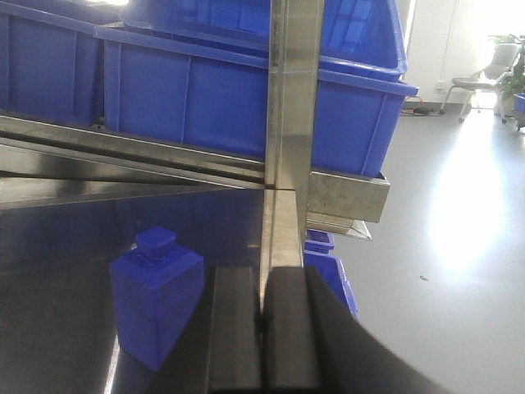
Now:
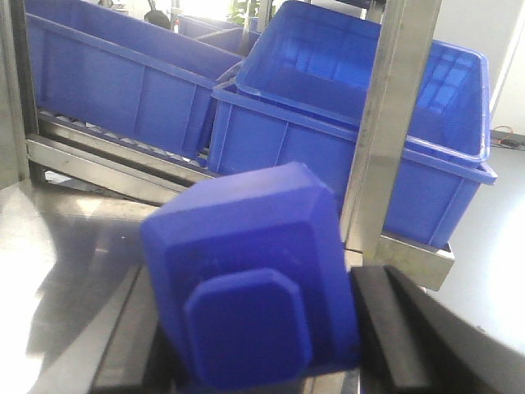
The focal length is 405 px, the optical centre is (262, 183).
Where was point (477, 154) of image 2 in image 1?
[396, 67]
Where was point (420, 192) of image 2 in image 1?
[345, 117]
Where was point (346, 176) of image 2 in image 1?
[265, 112]
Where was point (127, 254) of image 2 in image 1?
[3, 228]
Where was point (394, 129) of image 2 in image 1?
[306, 39]
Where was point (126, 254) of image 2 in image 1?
[1, 227]
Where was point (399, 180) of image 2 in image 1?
[321, 108]
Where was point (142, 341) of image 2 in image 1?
out of view
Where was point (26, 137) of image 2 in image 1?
out of view
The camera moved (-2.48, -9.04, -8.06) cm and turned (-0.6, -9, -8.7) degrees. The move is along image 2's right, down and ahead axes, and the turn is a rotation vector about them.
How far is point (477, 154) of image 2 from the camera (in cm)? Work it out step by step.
Same point in image 1: (396, 67)
Lens distortion: small
Corrected for the turn = (396, 67) rotated by (0.6, 9, 8.7) degrees = (490, 82)
Disparity in y = 82 - 154 = -72 px
Pixels from centre = 82 - 183 = -101 px
Depth = (focal length * move down - pixels from centre * move ahead) / disparity = (405 * (-9.04) - (-101) * (-8.06)) / (-72) = (-3661.2 - 814.06) / (-72) = -4475.26 / (-72) = 62.2 cm
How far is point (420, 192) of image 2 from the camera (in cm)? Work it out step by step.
Same point in image 1: (345, 117)
Lens distortion: small
Corrected for the turn = (345, 117) rotated by (0.6, 9, 8.7) degrees = (424, 128)
Disparity in y = 128 - 192 = -64 px
Pixels from centre = 128 - 183 = -55 px
Depth = (focal length * move down - pixels from centre * move ahead) / disparity = (405 * (-9.04) - (-55) * (-8.06)) / (-64) = (-3661.2 - 443.3) / (-64) = -4104.5 / (-64) = 64.1 cm
